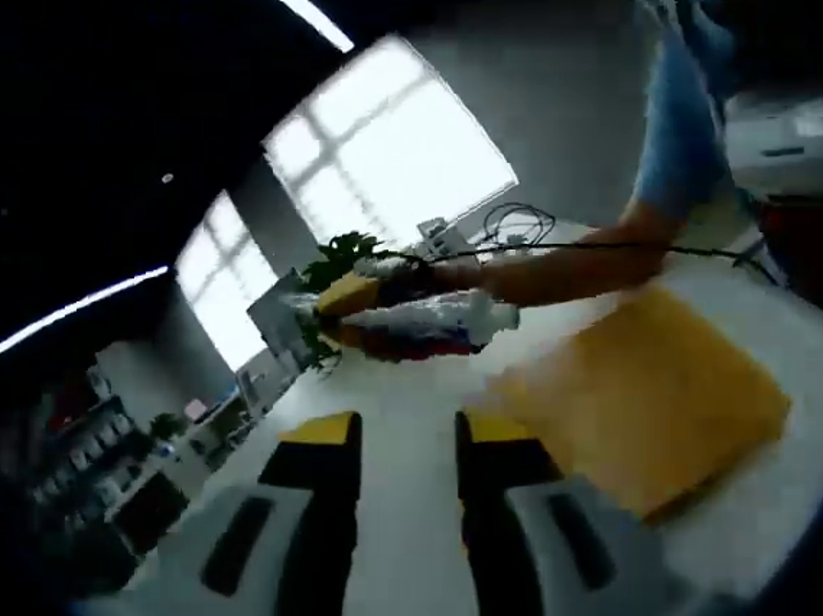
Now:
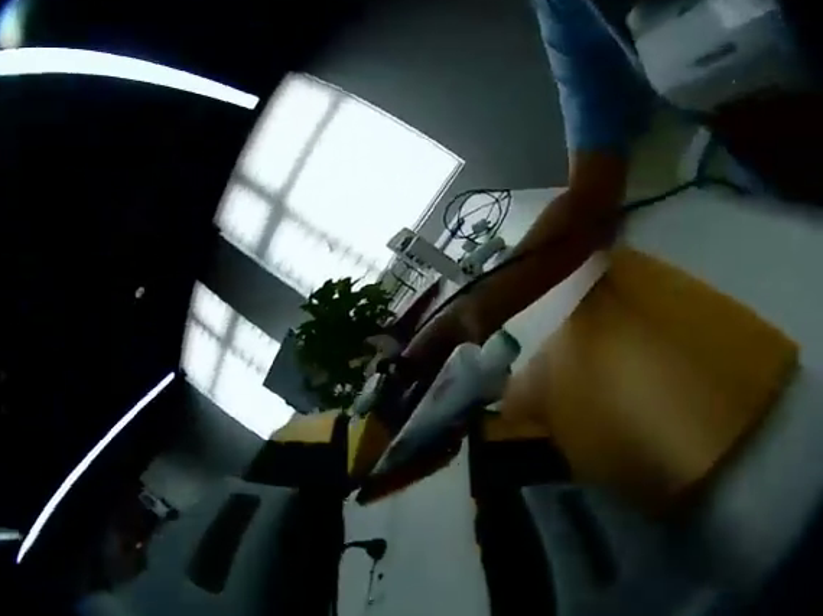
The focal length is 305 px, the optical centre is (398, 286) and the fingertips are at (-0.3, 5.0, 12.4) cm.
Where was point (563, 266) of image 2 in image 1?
[594, 282]
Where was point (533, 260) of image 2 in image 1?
[571, 255]
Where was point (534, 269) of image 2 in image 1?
[568, 267]
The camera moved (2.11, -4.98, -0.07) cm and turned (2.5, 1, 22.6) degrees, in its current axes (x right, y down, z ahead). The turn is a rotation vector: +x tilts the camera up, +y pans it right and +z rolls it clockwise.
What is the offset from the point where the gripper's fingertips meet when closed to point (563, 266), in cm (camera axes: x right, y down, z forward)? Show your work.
Match in image 1: (594, 282)
Lens distortion: too large to triangulate
Depth ≈ 29.5 cm
Right of the camera ≈ 18.0 cm
Down from the camera ≈ -2.2 cm
Offset = (right, down, depth) - fingertips = (18.0, -2.2, 29.5) - (-0.3, 5.0, 12.4) = (18.3, -7.2, 17.1) cm
Is that point where the fingertips would close? no
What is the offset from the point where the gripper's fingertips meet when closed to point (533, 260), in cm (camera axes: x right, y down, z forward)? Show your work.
Match in image 1: (571, 255)
Lens distortion: too large to triangulate
Depth ≈ 29.6 cm
Right of the camera ≈ 14.2 cm
Down from the camera ≈ -2.8 cm
Offset = (right, down, depth) - fingertips = (14.2, -2.8, 29.6) - (-0.3, 5.0, 12.4) = (14.5, -7.8, 17.2) cm
Is that point where the fingertips would close? no
